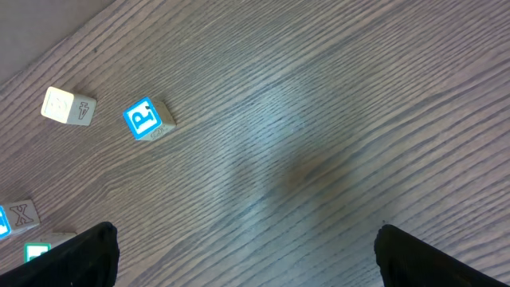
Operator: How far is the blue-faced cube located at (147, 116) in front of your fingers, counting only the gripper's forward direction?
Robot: 5.9 in
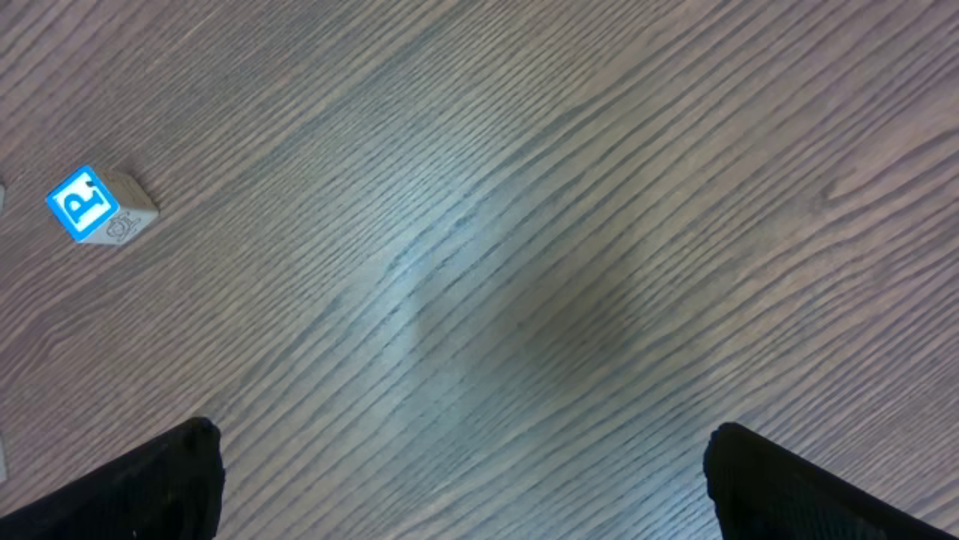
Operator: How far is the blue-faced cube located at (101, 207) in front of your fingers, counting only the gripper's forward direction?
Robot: 6.5 in
